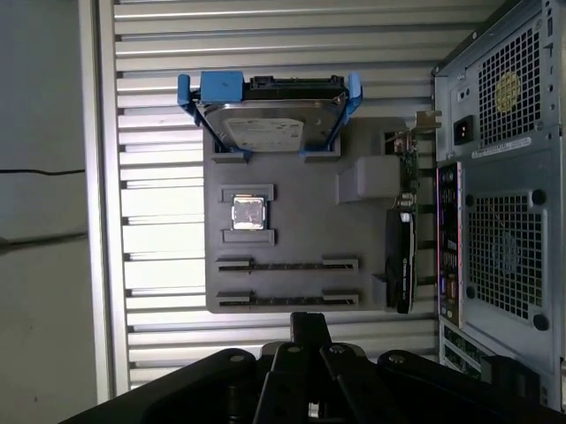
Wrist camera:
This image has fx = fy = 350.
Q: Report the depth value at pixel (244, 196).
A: Approximately 358 millimetres.
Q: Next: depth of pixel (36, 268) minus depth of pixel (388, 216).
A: Approximately 827 millimetres.
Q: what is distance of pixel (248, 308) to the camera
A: Approximately 356 millimetres.
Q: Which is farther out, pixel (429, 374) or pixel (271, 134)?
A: Pixel (271, 134).
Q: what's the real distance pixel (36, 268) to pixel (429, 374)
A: Approximately 1379 millimetres.
